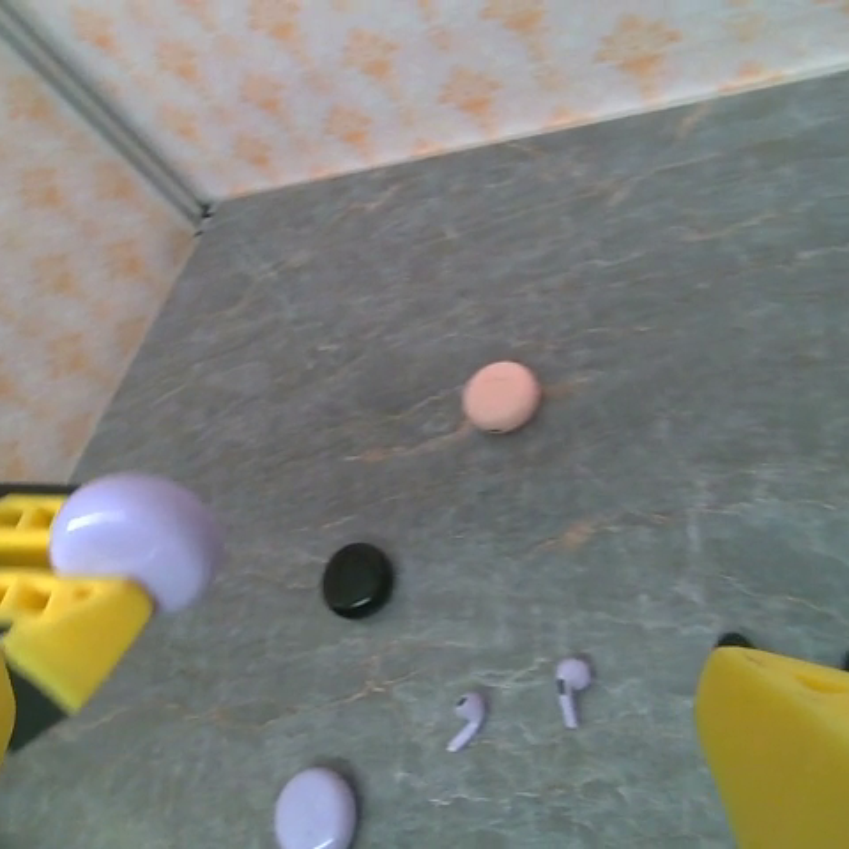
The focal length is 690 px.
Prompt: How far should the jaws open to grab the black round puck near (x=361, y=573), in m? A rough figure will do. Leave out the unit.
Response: 0.05

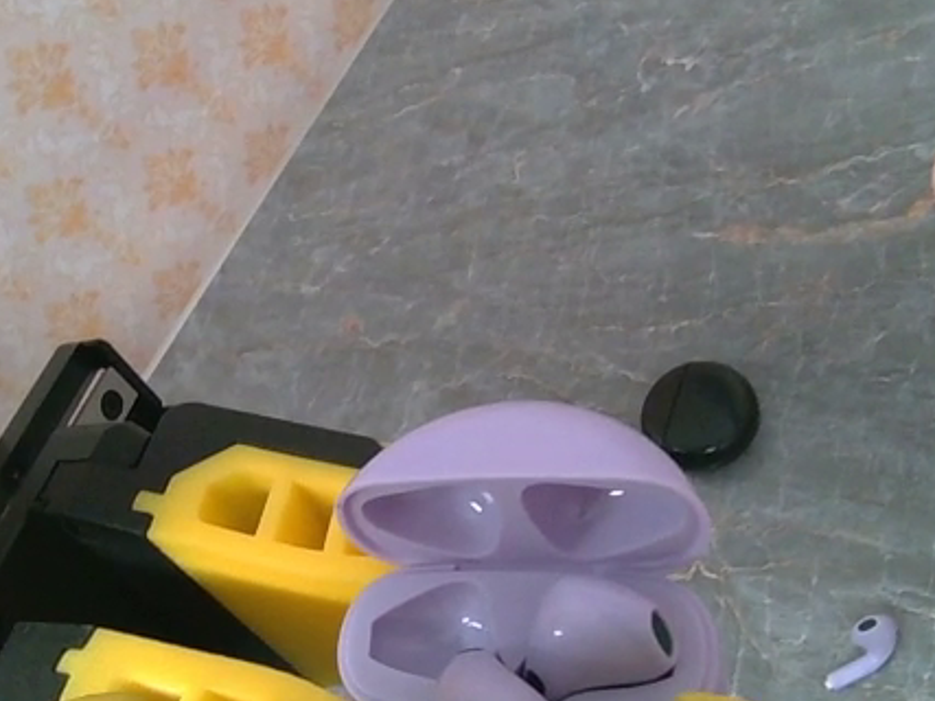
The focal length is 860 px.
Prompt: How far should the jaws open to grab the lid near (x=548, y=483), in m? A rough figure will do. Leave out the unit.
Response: 0.02

